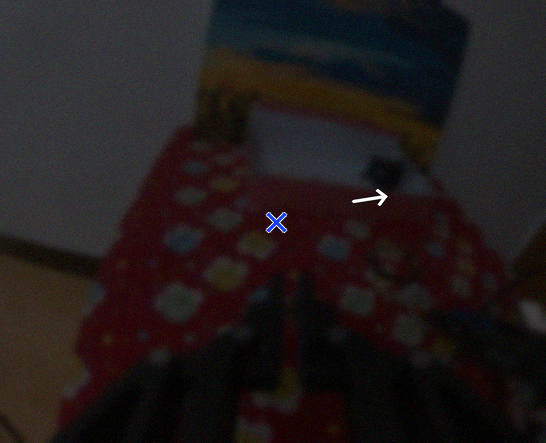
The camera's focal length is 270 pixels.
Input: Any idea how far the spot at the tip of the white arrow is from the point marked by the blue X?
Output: Around 5.7 inches.
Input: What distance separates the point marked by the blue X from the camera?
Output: Depth: 12.0 inches.
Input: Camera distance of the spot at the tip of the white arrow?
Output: 12.6 inches or so.
